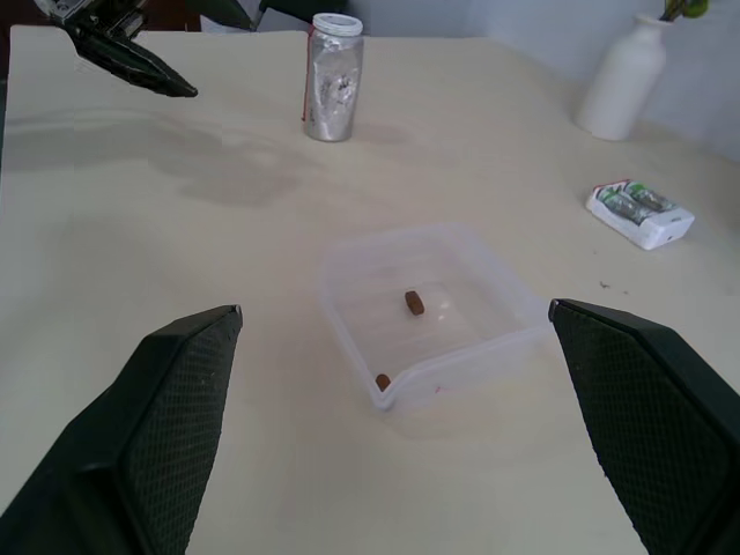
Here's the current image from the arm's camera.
Operator: How far into the scene is the spot at (x=445, y=335), counting from the camera? A rough figure will do. Tell me briefly.
Robot: The spot at (x=445, y=335) sits about 30 centimeters away.
Operator: Find the depth of the spot at (x=180, y=134). A rough figure will do. Tell me briefly.
Robot: Somewhere near 45 centimeters.
Operator: What's the depth of the spot at (x=451, y=334) in this frame? A rough figure will do. Tell me briefly.
Robot: Roughly 30 centimeters from the viewpoint.
Operator: Measure the straight-line distance from the spot at (x=445, y=335) to the spot at (x=230, y=352). A rough figure will do. Tell me briefly.
Robot: Straight line: 22 centimeters.
Operator: Please compare the spot at (x=296, y=131) and the spot at (x=626, y=386) and say which is nearer to the camera. Tell me briefly.
Robot: The spot at (x=626, y=386) is in front.
